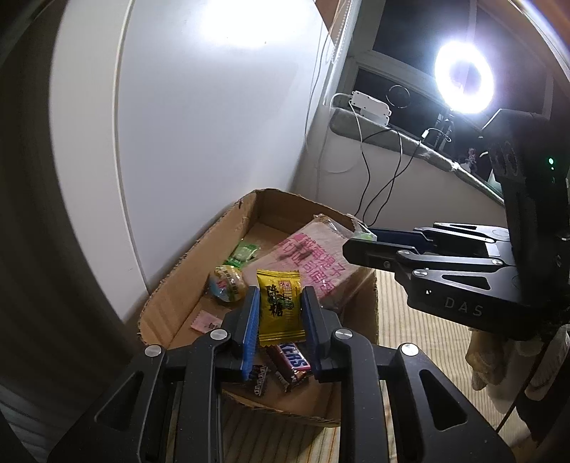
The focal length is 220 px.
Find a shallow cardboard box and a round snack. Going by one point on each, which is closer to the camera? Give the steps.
Shallow cardboard box: pixel (264, 217), depth ≈ 33.2 cm
Round snack: pixel (228, 286), depth ≈ 20.7 cm
Compare the depths: 20.7 < 33.2
Closer to the camera: round snack
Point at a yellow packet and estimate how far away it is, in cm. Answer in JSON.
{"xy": [280, 288], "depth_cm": 12.1}
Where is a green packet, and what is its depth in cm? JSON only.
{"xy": [244, 253], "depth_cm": 26.6}
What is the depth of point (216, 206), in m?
0.237
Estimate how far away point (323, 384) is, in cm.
16.2
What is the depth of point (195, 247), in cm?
18.5
